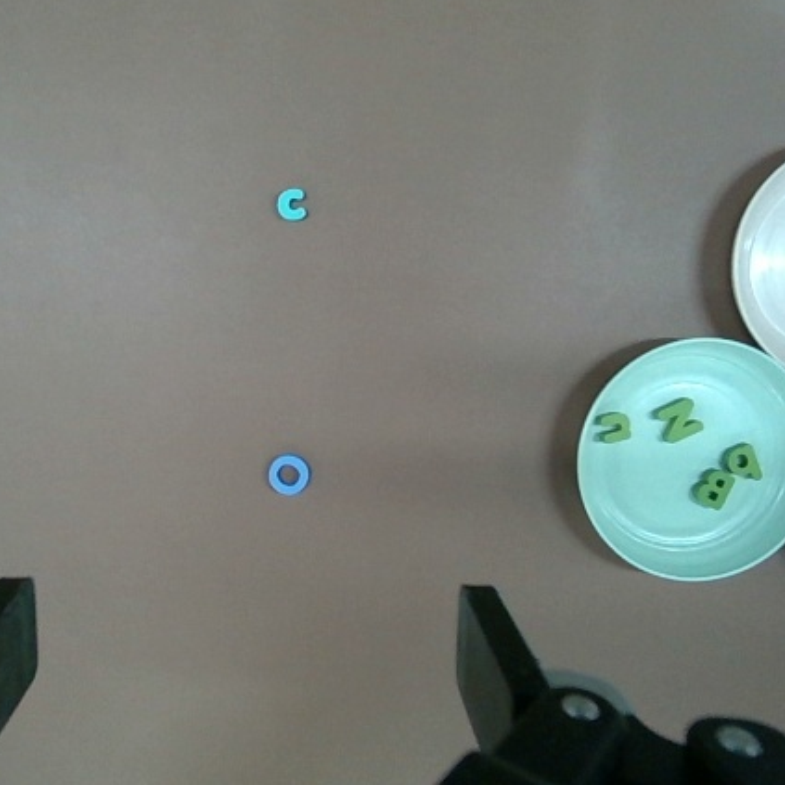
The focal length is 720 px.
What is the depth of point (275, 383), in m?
0.59
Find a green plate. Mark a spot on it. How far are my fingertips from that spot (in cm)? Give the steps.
Where the fingertips would meet: at (248, 619), depth ~ 16.4 cm
Green plate: at (698, 459), depth ~ 59.0 cm
Ahead = object depth - fingertip depth = 59.0 - 16.4 = 42.6 cm
Right of the fingertips ~ 34.5 cm
Down from the fingertips ~ 3.0 cm
Distance = sqrt(ahead**2 + right**2 + down**2) = sqrt(42.6**2 + 34.5**2 + 3.0**2) = 54.9 cm
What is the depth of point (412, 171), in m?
0.58
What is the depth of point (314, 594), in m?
0.60
